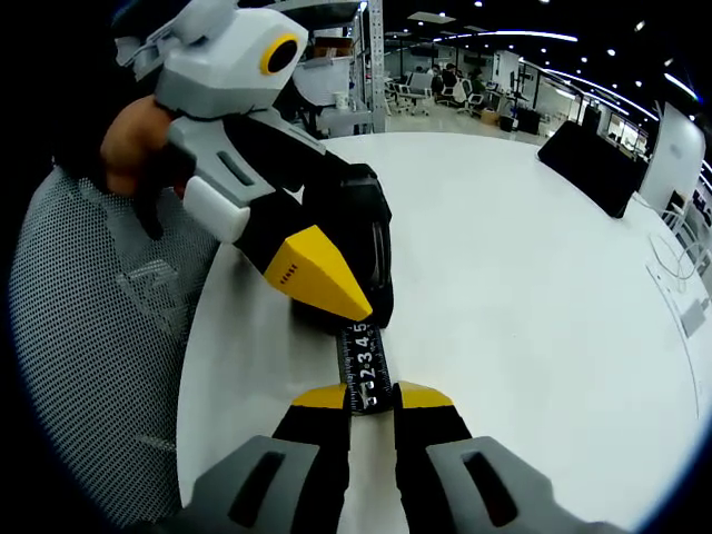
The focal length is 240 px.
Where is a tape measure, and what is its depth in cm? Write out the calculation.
Position in the image: (359, 345)
Opposite edges: (341, 373), (387, 363)
Span in pixels = √((387 − 341)² + (373 − 363)²) = 47 px
Actual span ≈ 2.5 cm
Depth = focal length × actual span / span in pixels = 240 × 2.5 / 47 = 12.8 cm
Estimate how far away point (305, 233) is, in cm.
10.1
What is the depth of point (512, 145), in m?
0.413
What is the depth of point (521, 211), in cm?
23.0
